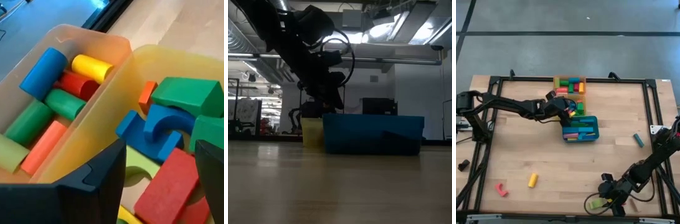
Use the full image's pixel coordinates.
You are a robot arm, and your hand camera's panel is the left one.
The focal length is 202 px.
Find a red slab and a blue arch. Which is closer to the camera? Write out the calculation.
Red slab: pixel (167, 186), depth ≈ 15.3 cm
Blue arch: pixel (154, 127), depth ≈ 18.4 cm
Compare the depths: 15.3 < 18.4
Closer: red slab
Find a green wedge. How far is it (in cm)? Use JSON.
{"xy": [189, 93], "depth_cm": 17.2}
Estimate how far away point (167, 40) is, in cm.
28.9
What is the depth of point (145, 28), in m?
0.316
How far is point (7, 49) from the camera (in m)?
2.071
